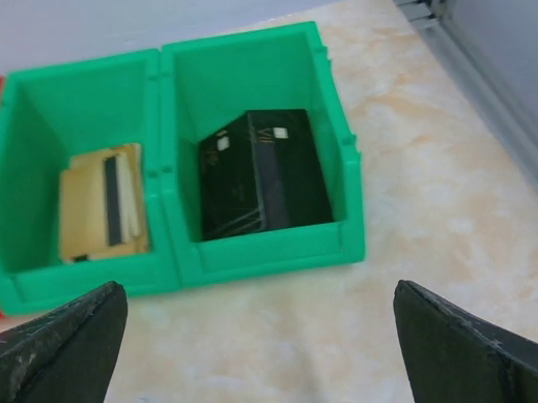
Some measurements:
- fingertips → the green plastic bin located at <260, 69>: 25 centimeters
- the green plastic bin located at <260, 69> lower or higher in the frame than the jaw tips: higher
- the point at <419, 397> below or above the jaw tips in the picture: below
